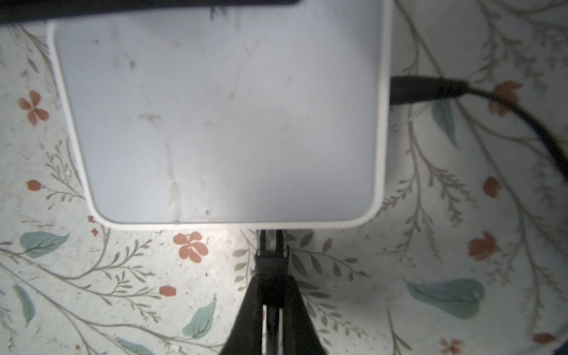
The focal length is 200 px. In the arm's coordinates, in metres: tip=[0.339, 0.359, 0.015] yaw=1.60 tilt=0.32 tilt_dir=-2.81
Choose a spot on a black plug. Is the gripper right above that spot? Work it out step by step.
Black plug: pixel (270, 261)
Spot straight below the gripper: (271, 282)
Gap right in the image: about 0.001 m
Gap up in the image: about 0.020 m
Image right, in the arm's axes = (cos(yaw), sin(yaw)) = (cos(1.60), sin(1.60)) = (-0.029, 1.000)
Image up, in the arm's axes = (-sin(yaw), cos(yaw)) = (-1.000, -0.029)
Move = gap right * image right + gap up * image up = 0.001 * (-0.029, 1.000) + 0.020 * (-1.000, -0.029) = (-0.020, 0.000) m
Target = tip + move = (0.339, 0.359) + (-0.020, 0.000) = (0.319, 0.359) m
Length of the move = sqrt((-0.020)^2 + 0.000^2) = 0.02000 m
Lined up (within 0.02 m)? 0.02000 >= 0.02, so no
